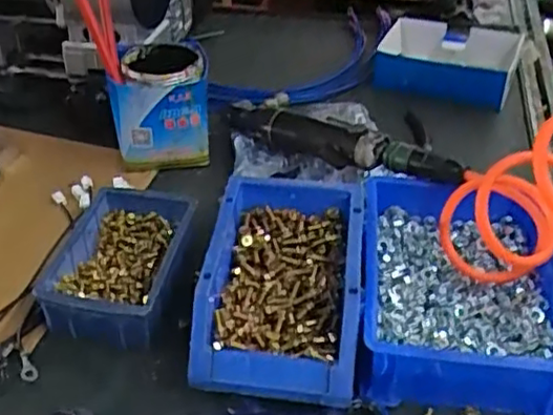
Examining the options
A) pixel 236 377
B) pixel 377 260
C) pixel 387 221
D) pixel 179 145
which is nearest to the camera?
pixel 236 377

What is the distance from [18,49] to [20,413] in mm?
523

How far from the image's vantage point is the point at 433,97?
0.804 meters

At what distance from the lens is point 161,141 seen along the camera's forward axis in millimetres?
686

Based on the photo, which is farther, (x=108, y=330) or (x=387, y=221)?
(x=387, y=221)

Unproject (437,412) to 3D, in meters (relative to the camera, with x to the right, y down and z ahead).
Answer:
(0.111, 0.142, 0.480)

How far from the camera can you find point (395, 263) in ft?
1.836

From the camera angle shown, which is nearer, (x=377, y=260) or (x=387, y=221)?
(x=377, y=260)

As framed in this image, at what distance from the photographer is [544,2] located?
109.0 centimetres

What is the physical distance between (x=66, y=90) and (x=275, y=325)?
0.412 m

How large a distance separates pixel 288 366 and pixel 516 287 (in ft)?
0.629

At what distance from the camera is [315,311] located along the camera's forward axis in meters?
0.508

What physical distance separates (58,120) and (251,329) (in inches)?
15.81

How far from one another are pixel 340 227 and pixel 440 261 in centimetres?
9.5

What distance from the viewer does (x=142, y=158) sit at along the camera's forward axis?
0.697 m

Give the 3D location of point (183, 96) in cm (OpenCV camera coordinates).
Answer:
(-9.1, -10.8, 65.2)

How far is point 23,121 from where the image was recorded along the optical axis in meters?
0.780

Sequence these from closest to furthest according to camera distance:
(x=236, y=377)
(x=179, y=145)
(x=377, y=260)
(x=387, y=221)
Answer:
1. (x=236, y=377)
2. (x=377, y=260)
3. (x=387, y=221)
4. (x=179, y=145)

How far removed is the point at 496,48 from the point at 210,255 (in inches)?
21.50

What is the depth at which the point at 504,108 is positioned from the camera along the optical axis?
2.603ft

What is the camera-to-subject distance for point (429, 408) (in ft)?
1.571

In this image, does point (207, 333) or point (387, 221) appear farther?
point (387, 221)

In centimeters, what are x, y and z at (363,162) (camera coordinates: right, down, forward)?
(7.8, -4.1, 61.7)
